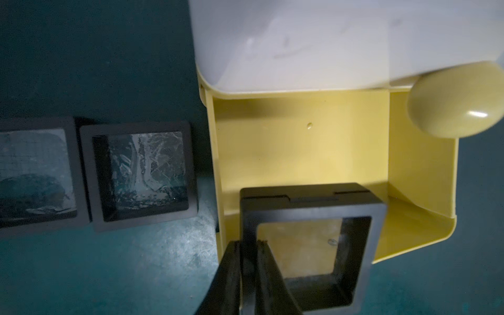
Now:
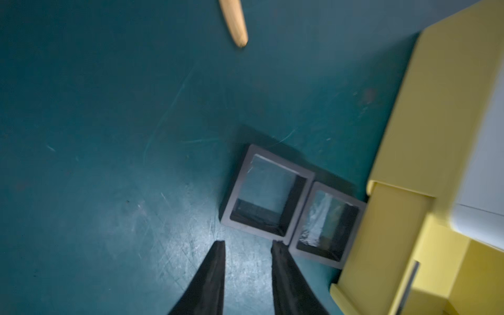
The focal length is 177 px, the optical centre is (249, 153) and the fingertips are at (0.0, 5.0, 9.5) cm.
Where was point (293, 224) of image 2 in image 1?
[82, 196]
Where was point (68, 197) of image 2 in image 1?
out of view
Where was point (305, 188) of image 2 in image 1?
[70, 141]
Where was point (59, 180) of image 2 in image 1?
out of view
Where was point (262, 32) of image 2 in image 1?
out of view
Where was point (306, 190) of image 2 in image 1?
[74, 143]
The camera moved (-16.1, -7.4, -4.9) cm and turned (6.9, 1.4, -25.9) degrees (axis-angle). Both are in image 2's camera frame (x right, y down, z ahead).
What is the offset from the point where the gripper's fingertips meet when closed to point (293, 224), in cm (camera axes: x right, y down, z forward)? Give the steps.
Same point in image 1: (82, 196)
Lens distortion: small
Corrected for the turn = (82, 196) rotated by (-6.9, -1.4, 25.9) degrees = (65, 137)
Disparity in x = 65 - 293 = -228 px
Pixels from centre = 65 - 249 = -184 px
Depth = (focal length * move right - pixels from centre * move ahead) / disparity = (177 * (-16.1) - (-184) * (-4.9)) / (-228) = (-2849.7 - 901.6) / (-228) = -3751.3 / (-228) = 16.5 cm
Right of the camera ≈ 4.0 cm
Down from the camera ≈ 6.1 cm
Offset = (right, down, depth) - fingertips = (4.0, 6.1, 16.5) - (0.0, 5.0, 9.5) = (4.0, 1.1, 7.0) cm
Is that point where the fingertips would close? no
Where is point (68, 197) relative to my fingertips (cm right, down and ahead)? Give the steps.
Same point in image 1: out of view, so can't triangulate
Estimated depth ≈ 13.5 cm
Right of the camera ≈ -14.0 cm
Down from the camera ≈ 3.1 cm
Offset = (right, down, depth) - fingertips = (-14.0, 3.1, 13.5) - (0.0, 5.0, 9.5) = (-14.0, -1.9, 4.0) cm
Is that point where the fingertips would close? no
